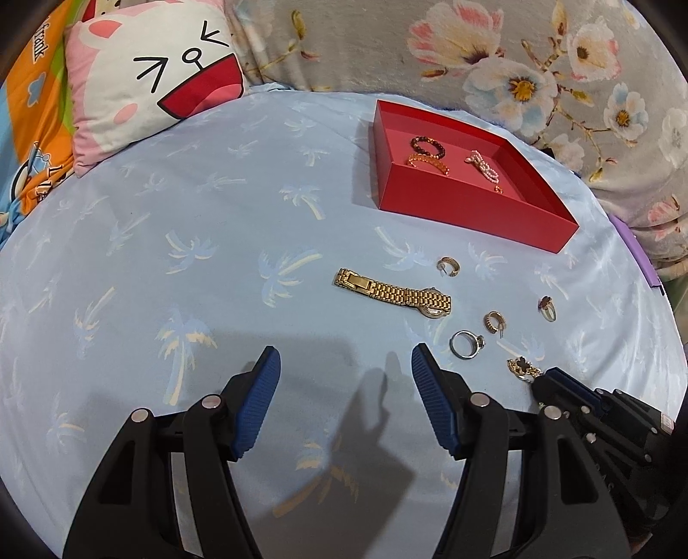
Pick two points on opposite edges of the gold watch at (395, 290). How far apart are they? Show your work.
Real size ≈ 8.1 cm
Endpoints: (338, 271), (451, 309)
Apparent size = √((451 − 338)² + (309 − 271)²) = 119 px
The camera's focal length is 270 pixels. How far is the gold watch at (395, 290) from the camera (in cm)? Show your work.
Depth = focal length × real size ÷ apparent size = 270 × 8.1 ÷ 119 = 18.4 cm
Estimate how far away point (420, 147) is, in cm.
35.2
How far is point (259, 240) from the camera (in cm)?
18.8
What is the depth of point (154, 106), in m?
0.264
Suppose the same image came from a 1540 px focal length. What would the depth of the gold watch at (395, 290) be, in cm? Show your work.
Depth = focal length × real size ÷ apparent size = 1540 × 8.1 ÷ 119 = 104.8 cm
